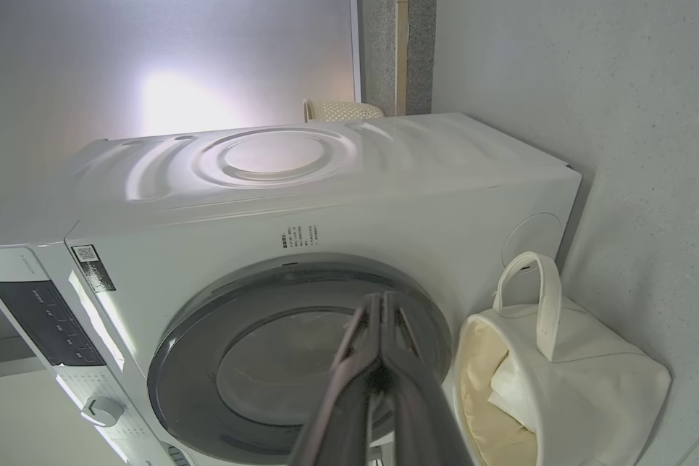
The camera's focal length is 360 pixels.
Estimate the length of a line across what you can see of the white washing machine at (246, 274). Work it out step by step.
Real span ≈ 92.5 cm
Opposite edges: (74, 402), (463, 116)
Span in pixels = √((463 − 74)² + (402 − 116)²) = 483 px
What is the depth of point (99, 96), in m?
1.06
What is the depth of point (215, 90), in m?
1.17
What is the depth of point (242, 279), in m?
0.46
